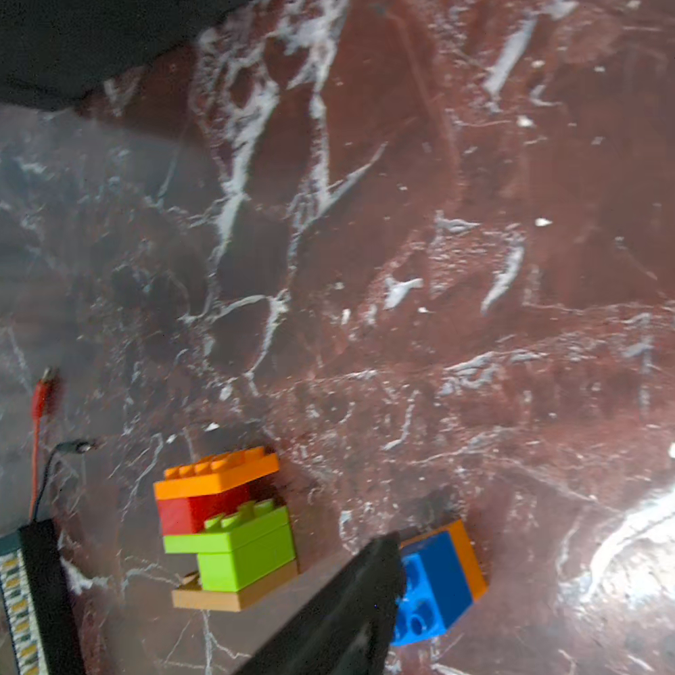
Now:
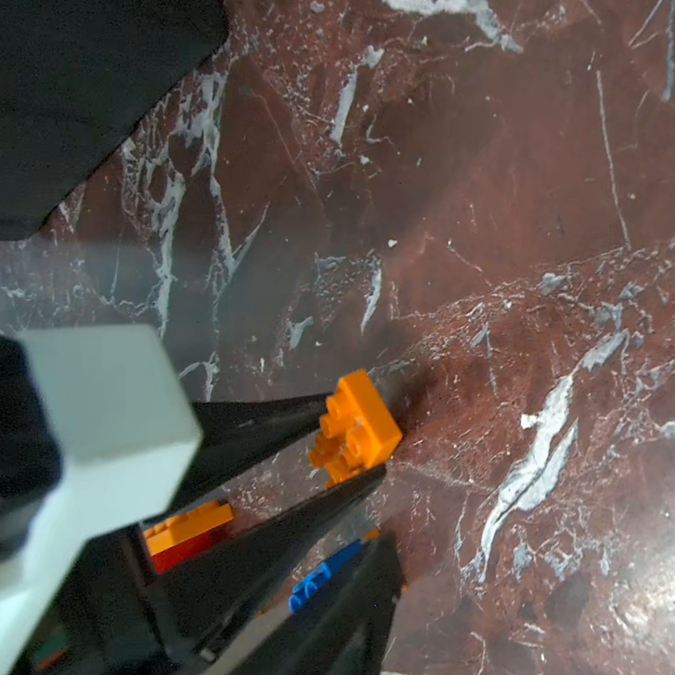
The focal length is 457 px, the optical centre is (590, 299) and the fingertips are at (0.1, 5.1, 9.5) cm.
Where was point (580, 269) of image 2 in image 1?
out of view
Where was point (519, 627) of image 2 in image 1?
[621, 657]
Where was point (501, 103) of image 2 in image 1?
out of view
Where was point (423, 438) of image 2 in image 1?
[540, 440]
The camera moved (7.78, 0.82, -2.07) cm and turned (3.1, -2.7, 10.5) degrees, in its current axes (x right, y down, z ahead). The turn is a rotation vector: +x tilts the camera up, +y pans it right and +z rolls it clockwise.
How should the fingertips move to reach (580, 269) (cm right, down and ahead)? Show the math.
In image 1: out of view, so can't triangulate
Depth ≈ 17.3 cm
Right of the camera = (x - centre x) × depth / focal length = (580 - 590) × 17.3 / 457 = -0.4 cm
Down from the camera = (y - centre y) × depth / focal length = (269 - 299) × 17.3 / 457 = -1.1 cm
Offset = (right, down, depth) - fingertips = (-0.4, -1.1, 17.3) - (0.1, 5.1, 9.5) = (-0.5, -6.2, 7.8) cm
If I closed now, would that point be between the fingertips? no
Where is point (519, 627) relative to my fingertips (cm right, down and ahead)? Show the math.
In image 1: (621, 657)
Lens distortion: small
Corrected for the turn = (621, 657) rotated by (-3.1, 2.7, -10.5) degrees = (715, 687)
Shift in x = 715 - 519 = 196 px
Pixels from centre = 715 - 590 = 125 px
Depth = (focal length × move right - pixels from centre × move ahead) / shift = (457 × 7.78 - 125 × (-2.07)) / 196 = (3555.46 - (-258.75)) / 196 = 3814.21 / 196 = 19.5 cm
Right of the camera ≈ -3.0 cm
Down from the camera ≈ 13.1 cm
Offset = (right, down, depth) - fingertips = (-3.0, 13.1, 19.5) - (0.1, 5.1, 9.5) = (-3.1, 8.0, 10.0) cm
If I closed now, would that point be between the fingertips? no
